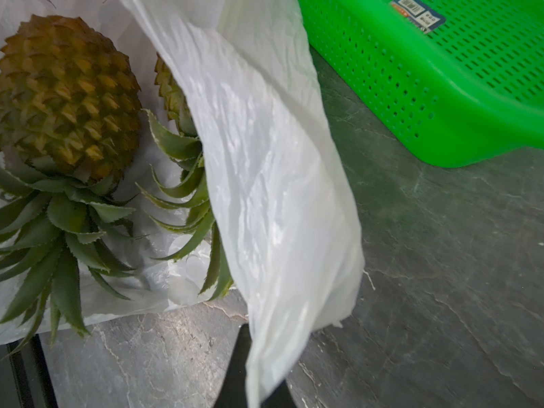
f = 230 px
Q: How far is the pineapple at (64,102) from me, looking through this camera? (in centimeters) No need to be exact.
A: 14 cm
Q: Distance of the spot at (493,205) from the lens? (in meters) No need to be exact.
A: 0.19 m
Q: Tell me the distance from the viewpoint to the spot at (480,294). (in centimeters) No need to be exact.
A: 18 cm
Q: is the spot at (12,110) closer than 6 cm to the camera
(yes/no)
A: no
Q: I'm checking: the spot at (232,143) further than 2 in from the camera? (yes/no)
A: yes
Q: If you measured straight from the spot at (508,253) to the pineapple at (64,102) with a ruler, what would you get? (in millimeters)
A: 324 mm
